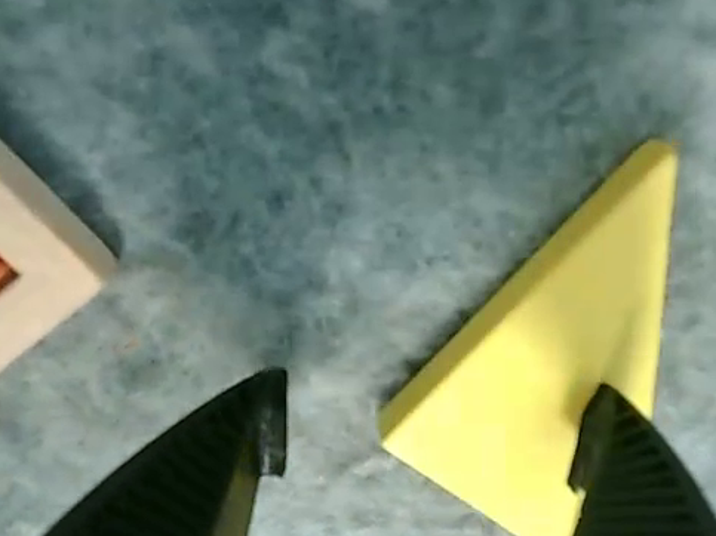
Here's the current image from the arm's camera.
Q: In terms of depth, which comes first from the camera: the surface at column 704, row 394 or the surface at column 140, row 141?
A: the surface at column 140, row 141
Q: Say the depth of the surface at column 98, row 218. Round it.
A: 11 cm
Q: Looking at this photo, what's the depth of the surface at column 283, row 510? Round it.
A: 14 cm
